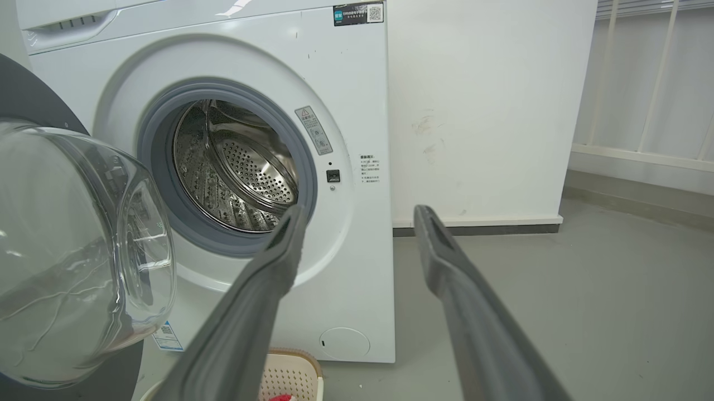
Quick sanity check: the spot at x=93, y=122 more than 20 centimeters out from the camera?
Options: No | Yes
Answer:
Yes
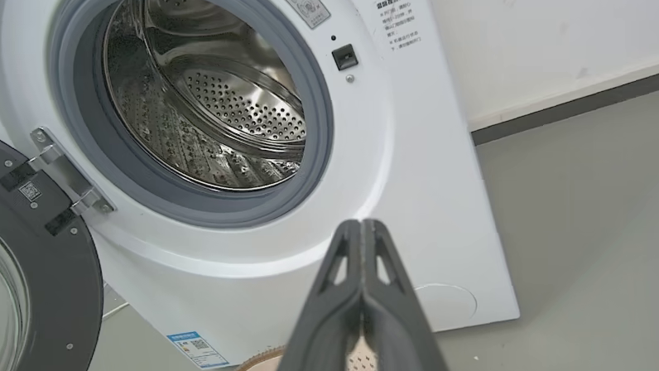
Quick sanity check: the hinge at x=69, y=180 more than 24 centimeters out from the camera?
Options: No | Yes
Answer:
Yes
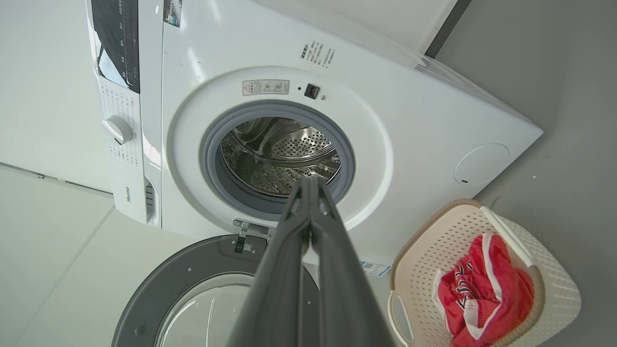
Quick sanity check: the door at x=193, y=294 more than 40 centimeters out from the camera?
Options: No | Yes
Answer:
Yes
